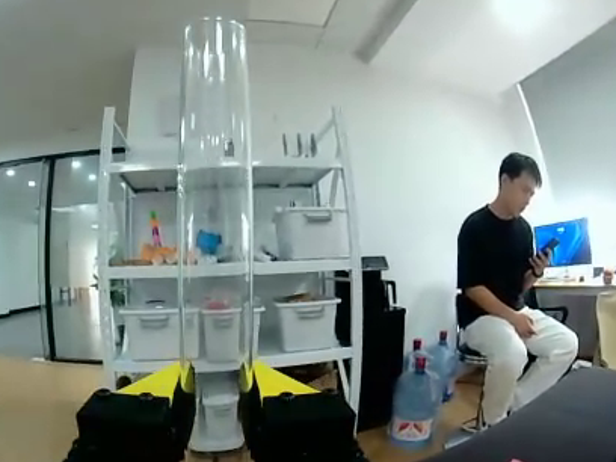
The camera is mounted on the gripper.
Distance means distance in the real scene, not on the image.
<question>Pixel x=449, y=138 is how far from pixel x=109, y=154? Reply in plain English.</question>
<answer>The distance is about 2.38 metres.</answer>
<question>distance from camera to pixel x=9, y=343? Reply in plain English.</question>
<answer>Maybe 2.33 metres.</answer>
<question>is pixel x=449, y=138 more distant from the lens than pixel x=242, y=243</question>
<answer>Yes</answer>
<question>Depth-wise, which is further back, pixel x=109, y=154 or pixel x=441, y=169? Reply in plain English.</question>
<answer>Pixel x=441, y=169 is the farther one.</answer>
<question>In terms of distance to the camera, which is greater: pixel x=467, y=325 or pixel x=123, y=86? Reply in plain English.</question>
<answer>Probably pixel x=123, y=86.</answer>
